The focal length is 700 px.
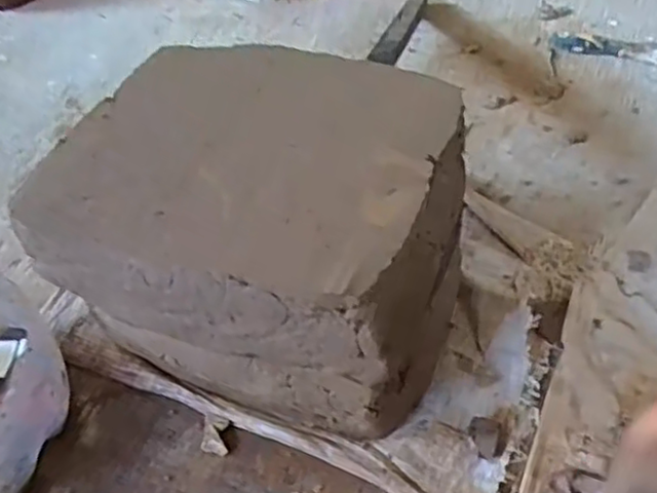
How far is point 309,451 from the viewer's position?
24.05 inches

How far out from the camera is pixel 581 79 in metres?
0.975

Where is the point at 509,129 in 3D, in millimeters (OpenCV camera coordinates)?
(234, -149, 915)

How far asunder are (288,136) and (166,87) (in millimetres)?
132

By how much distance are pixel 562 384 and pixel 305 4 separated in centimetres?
78.4

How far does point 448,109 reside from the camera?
555mm

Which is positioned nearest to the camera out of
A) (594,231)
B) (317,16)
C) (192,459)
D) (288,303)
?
(288,303)

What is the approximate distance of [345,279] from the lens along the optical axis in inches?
18.20

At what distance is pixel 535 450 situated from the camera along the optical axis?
0.612m

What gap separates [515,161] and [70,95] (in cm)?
63.6

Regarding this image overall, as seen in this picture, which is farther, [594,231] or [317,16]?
[317,16]

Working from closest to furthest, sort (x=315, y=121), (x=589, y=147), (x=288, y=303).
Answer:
(x=288, y=303) < (x=315, y=121) < (x=589, y=147)

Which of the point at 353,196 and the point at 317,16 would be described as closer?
the point at 353,196

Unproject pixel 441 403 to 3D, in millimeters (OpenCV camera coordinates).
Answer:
(108, 149, 657)

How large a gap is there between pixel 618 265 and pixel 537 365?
15.8cm

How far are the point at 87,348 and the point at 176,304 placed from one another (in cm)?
26.5

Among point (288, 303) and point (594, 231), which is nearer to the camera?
point (288, 303)

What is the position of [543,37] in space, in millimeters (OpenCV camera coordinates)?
(314, -302, 1041)

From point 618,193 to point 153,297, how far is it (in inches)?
22.58

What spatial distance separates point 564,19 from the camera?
3.525ft

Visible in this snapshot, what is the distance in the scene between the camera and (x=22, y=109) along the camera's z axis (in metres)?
1.008

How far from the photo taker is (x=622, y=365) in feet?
2.151

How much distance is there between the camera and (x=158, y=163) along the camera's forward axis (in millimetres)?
555
